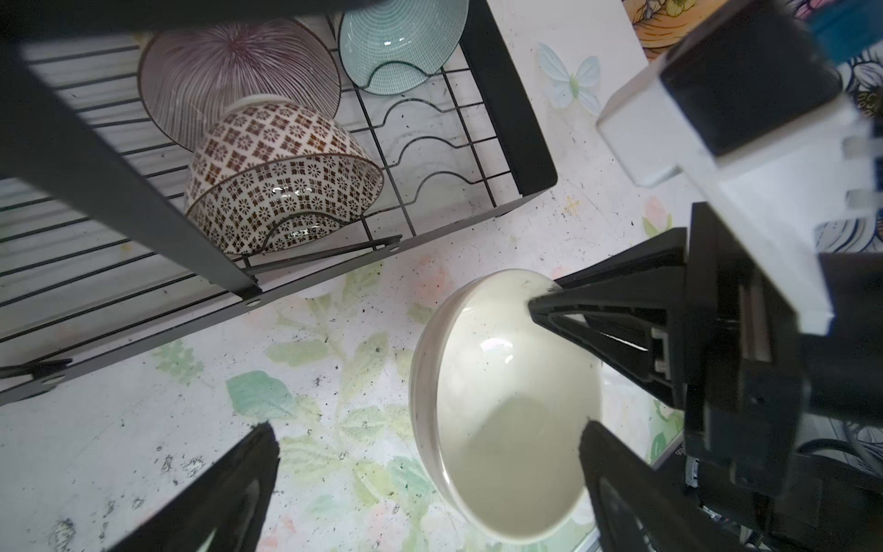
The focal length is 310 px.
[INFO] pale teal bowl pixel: (401, 43)
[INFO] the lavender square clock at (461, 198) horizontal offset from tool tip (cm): Not found.
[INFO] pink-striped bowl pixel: (239, 71)
